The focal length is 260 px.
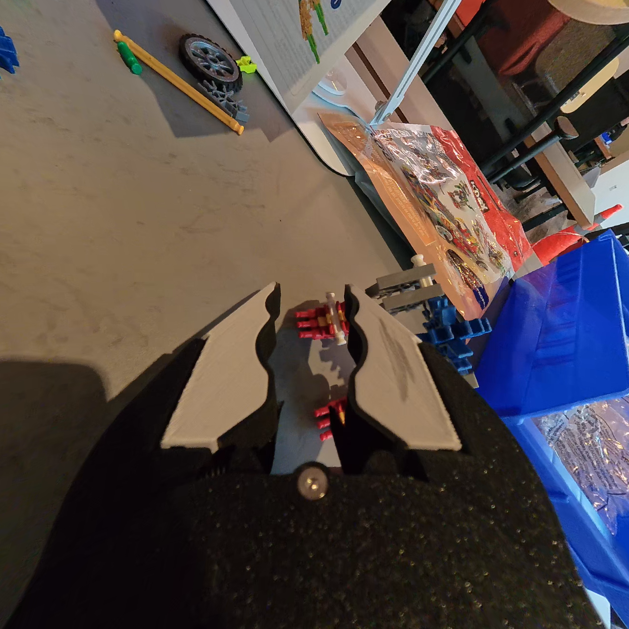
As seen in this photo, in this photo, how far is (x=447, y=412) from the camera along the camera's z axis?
0.228 ft

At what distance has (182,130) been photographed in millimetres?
171

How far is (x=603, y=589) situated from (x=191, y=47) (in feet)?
1.59

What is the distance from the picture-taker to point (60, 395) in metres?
0.10

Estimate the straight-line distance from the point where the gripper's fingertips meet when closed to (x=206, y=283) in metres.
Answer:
0.06

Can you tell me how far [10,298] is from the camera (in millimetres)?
104

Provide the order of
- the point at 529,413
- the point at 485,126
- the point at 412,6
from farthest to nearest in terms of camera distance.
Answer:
the point at 412,6 → the point at 485,126 → the point at 529,413

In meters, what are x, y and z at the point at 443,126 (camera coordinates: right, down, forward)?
(0.217, -0.316, 0.444)

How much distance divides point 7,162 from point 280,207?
5.33 inches

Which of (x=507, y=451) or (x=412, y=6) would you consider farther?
(x=412, y=6)

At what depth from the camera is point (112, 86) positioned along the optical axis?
6.15 inches

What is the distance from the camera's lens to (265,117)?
0.22 meters

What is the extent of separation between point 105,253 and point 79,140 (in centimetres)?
6.5

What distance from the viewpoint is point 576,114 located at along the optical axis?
1648 millimetres

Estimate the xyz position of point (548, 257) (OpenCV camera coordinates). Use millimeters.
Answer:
(2054, -496, 2319)

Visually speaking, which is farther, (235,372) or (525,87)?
(525,87)

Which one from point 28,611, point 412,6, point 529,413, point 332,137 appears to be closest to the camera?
point 28,611

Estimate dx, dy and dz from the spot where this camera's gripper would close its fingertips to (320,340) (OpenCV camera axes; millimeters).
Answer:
(3, 32, 20)

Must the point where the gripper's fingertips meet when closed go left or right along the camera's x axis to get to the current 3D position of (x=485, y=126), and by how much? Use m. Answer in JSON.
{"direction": "right", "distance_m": 0.676}

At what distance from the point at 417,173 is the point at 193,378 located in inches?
13.49

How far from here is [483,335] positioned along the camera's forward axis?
280 millimetres

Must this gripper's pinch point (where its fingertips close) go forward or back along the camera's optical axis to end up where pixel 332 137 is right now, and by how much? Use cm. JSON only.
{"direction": "forward", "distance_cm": 9.9}

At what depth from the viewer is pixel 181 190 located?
6.18 inches

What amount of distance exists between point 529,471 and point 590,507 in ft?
0.65

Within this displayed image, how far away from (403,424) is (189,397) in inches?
2.26

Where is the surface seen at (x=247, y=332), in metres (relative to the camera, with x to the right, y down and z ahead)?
(-0.025, 0.007, 0.097)

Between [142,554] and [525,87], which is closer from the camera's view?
[142,554]
